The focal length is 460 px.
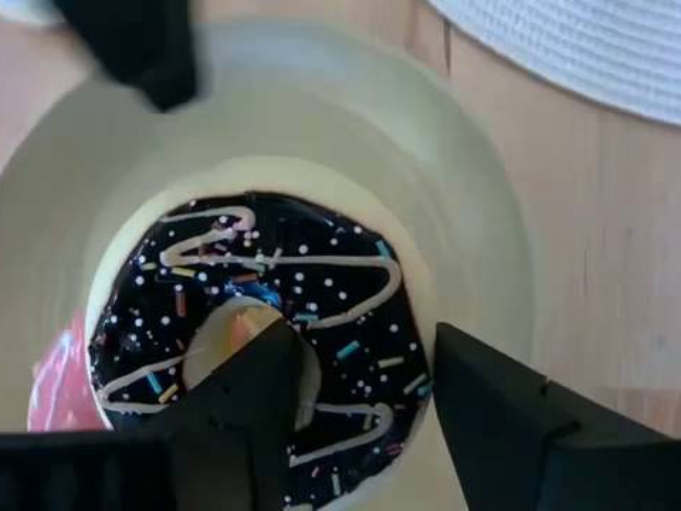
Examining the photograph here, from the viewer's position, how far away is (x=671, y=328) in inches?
5.96

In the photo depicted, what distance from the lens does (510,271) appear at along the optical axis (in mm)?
161

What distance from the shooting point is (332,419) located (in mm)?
93

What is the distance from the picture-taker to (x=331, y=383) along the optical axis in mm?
92

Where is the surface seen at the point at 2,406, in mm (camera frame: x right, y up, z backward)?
(-115, -52, -151)

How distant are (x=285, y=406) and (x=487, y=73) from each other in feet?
0.494

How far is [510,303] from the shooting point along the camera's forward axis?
0.159 meters

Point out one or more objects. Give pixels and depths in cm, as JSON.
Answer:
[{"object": "brown-white iced donut", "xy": [254, 327], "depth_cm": 9.8}]

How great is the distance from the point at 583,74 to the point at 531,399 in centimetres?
14.7

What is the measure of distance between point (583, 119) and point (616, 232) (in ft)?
0.139

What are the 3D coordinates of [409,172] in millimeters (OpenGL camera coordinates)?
(24, 30, -165)

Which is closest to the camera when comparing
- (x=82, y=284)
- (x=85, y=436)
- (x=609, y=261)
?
(x=85, y=436)

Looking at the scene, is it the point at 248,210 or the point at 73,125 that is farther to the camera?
the point at 73,125

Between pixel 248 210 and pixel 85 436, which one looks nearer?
pixel 85 436

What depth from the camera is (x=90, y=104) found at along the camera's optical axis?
0.170m

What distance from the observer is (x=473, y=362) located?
0.083 m

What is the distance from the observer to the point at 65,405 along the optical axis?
13.7 centimetres
